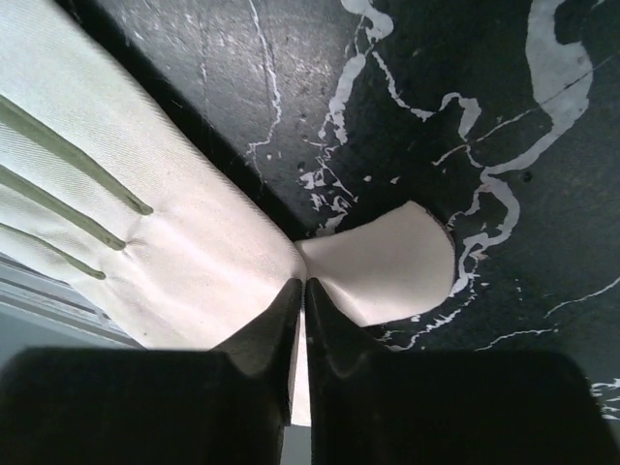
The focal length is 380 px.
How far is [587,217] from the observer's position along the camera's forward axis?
0.359 ft

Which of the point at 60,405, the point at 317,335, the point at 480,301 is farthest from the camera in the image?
the point at 480,301

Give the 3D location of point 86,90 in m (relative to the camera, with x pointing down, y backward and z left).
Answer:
(-0.042, -0.109, 0.065)

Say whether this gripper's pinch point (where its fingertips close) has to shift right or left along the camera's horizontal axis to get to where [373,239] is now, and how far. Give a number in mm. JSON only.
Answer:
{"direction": "right", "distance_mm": 23}

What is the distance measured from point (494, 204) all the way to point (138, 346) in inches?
9.96

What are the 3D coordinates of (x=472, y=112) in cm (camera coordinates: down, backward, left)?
(-3.1, -9.6, -4.1)

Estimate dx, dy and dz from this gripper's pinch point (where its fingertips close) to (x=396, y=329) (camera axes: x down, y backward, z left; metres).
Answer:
(0.024, -0.027, -0.042)

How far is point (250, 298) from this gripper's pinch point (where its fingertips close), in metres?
0.029

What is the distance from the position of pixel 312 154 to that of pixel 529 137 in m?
0.059

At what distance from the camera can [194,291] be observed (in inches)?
6.77

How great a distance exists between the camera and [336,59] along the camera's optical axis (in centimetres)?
9.4

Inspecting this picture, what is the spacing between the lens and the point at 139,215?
0.143 m

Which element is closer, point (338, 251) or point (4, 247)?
point (338, 251)

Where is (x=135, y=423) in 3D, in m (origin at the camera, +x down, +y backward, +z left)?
(0.015, -0.029, 0.014)

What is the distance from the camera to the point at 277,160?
12.1 centimetres

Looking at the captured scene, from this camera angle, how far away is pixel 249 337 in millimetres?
86

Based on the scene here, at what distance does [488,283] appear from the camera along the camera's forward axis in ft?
0.456

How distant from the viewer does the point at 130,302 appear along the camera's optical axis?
0.636 feet

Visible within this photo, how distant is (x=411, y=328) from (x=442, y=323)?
0.015 metres

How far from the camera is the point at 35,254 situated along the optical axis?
0.178 m

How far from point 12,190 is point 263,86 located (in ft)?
0.384

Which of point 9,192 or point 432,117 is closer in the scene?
point 432,117

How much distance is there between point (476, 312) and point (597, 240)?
53mm

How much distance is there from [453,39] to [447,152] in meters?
0.030

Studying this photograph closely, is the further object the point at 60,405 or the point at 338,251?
the point at 338,251

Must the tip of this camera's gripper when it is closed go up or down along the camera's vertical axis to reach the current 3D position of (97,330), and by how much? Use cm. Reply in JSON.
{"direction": "down", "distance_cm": 4.8}

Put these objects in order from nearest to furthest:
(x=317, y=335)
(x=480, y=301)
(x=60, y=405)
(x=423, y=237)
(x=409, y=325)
1. (x=60, y=405)
2. (x=317, y=335)
3. (x=423, y=237)
4. (x=480, y=301)
5. (x=409, y=325)
